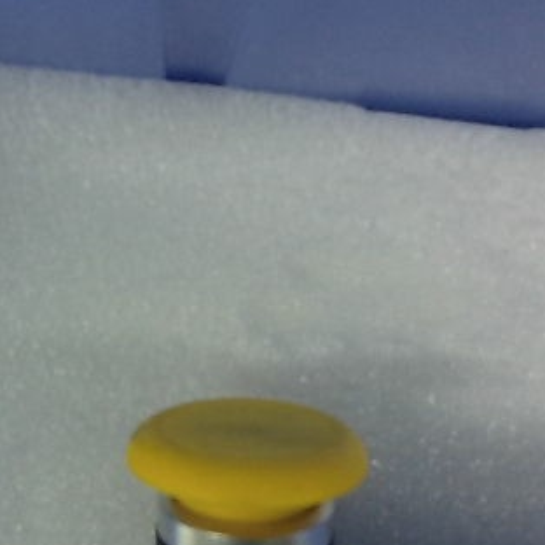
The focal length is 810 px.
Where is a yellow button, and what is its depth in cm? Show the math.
Location: (241, 460)
Endpoints: (130, 461), (367, 461)
Size in the image = 367 - 130 = 237 px
True size ~ 4.5 cm
Distance from the camera = focal length * true size / size in the image = 810 * 4.5 / 237 = 15.4 cm
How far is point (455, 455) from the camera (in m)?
0.19
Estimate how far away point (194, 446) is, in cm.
15.0
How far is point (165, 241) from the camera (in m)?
0.18
